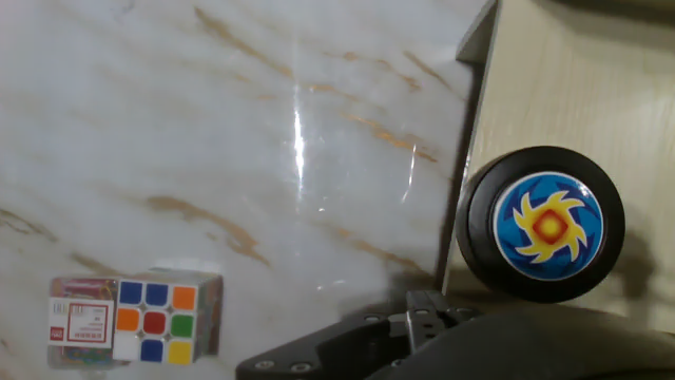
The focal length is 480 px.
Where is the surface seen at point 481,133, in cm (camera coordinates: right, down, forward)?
(7.2, -3.1, 25.1)

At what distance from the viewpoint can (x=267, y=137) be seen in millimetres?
385

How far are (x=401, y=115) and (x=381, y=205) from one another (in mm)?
74

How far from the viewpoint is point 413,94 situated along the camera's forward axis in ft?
1.26

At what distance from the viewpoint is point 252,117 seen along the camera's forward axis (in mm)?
385

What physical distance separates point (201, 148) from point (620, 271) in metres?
0.30

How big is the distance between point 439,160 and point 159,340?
24.5cm

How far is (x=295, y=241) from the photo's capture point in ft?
1.26

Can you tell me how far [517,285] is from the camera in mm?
222

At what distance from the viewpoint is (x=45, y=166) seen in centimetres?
38.4

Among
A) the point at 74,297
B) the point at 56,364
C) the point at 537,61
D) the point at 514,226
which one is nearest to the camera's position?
the point at 514,226

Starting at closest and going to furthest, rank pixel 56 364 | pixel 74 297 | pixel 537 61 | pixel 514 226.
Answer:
pixel 514 226
pixel 537 61
pixel 74 297
pixel 56 364

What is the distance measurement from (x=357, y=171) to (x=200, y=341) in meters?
0.17

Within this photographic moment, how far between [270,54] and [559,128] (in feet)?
0.76

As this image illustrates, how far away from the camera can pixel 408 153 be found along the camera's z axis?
385 mm

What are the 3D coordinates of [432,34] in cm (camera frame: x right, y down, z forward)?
(7.2, -12.7, 38.7)

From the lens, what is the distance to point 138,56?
38.6cm

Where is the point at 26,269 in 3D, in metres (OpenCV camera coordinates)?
(-0.253, 0.062, 0.382)

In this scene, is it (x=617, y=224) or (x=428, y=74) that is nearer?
(x=617, y=224)

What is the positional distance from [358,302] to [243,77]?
0.666 ft

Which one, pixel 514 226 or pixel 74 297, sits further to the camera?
pixel 74 297

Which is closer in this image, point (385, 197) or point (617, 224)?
point (617, 224)

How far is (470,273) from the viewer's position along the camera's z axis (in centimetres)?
24.9
